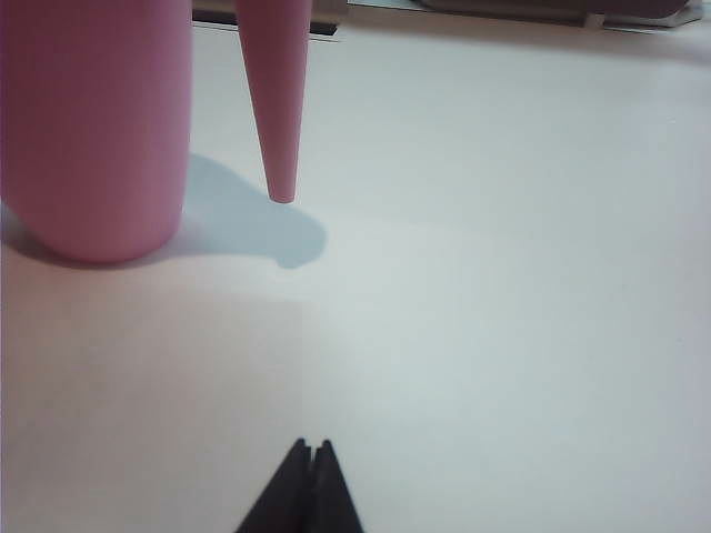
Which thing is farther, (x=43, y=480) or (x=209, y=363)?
(x=209, y=363)

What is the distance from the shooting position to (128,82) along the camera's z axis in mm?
211

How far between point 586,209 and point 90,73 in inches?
12.24

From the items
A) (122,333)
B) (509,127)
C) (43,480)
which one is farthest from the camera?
(509,127)

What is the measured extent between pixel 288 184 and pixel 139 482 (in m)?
0.143

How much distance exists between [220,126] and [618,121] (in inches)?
14.00

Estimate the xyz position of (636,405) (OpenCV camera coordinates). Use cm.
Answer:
(12.8, 6.6, 23.8)

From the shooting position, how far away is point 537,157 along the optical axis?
1.342 feet

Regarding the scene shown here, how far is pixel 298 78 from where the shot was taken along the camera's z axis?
0.693 ft

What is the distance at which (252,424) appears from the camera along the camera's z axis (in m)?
0.220

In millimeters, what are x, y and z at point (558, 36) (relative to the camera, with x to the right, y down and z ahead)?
(250, -291, 646)

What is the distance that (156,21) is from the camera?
0.202 m

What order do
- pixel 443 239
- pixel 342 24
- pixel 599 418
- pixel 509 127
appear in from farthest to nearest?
1. pixel 342 24
2. pixel 509 127
3. pixel 443 239
4. pixel 599 418

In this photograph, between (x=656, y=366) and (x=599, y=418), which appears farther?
(x=656, y=366)

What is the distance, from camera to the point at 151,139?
23.7 cm

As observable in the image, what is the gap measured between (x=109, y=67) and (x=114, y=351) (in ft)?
0.425

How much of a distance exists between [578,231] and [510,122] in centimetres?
15.7

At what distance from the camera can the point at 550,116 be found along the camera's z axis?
46.8 cm

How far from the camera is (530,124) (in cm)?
45.2

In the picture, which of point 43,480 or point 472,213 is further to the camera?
point 472,213

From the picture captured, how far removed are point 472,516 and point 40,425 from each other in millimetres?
182

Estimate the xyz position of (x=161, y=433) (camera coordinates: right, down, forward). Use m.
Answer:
(-0.085, 0.071, 0.215)

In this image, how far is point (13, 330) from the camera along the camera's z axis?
0.252 meters
